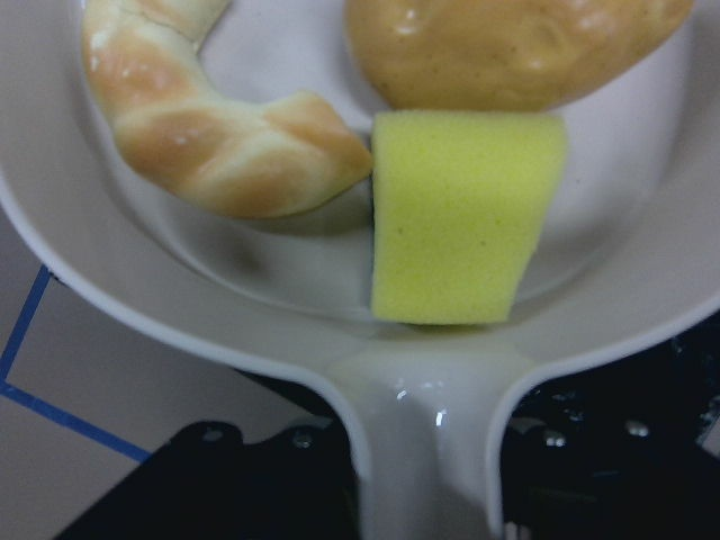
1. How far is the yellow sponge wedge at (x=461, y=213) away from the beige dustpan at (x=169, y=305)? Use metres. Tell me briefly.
From the yellow sponge wedge at (x=461, y=213) to the beige dustpan at (x=169, y=305) it is 0.081 m.
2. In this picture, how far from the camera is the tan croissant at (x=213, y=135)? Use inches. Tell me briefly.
Seen from the camera, the tan croissant at (x=213, y=135) lies at a depth of 5.7 in.
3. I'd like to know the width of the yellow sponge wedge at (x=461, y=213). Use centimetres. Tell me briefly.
Measured across, the yellow sponge wedge at (x=461, y=213) comes to 4.6 cm.
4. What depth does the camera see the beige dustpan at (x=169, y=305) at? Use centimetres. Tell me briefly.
Seen from the camera, the beige dustpan at (x=169, y=305) lies at a depth of 13.9 cm.
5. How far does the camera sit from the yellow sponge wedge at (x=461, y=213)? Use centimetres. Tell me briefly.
The yellow sponge wedge at (x=461, y=213) lies at roughly 14.2 cm from the camera.
